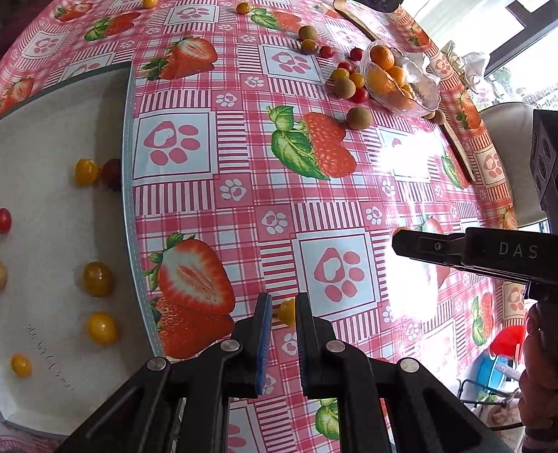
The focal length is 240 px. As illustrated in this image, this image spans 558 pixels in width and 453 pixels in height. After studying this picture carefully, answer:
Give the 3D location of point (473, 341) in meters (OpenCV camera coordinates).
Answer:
(0.280, 0.162, 0.228)

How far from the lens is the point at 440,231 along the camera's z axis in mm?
243

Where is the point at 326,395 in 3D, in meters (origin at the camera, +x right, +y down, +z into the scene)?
(0.015, 0.055, 0.062)

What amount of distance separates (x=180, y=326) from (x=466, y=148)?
1.639 feet

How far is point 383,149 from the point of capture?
0.24 metres

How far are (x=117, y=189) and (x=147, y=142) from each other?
0.164 ft

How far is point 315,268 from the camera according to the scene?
0.19 m

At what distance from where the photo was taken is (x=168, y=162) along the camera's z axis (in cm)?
17.1

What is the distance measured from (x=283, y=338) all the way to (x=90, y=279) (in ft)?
0.47

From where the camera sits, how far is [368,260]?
0.20m

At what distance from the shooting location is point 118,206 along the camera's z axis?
0.486 ft

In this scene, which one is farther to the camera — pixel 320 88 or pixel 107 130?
pixel 320 88

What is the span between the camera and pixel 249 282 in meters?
0.17

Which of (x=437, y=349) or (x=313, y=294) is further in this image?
(x=437, y=349)

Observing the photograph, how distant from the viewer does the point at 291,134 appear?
0.21m

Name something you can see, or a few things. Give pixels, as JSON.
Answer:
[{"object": "white tray", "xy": [129, 160]}, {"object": "red cherry tomato", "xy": [2, 221]}]

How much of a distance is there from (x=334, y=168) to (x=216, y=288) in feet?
0.49

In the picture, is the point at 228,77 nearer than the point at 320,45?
Yes
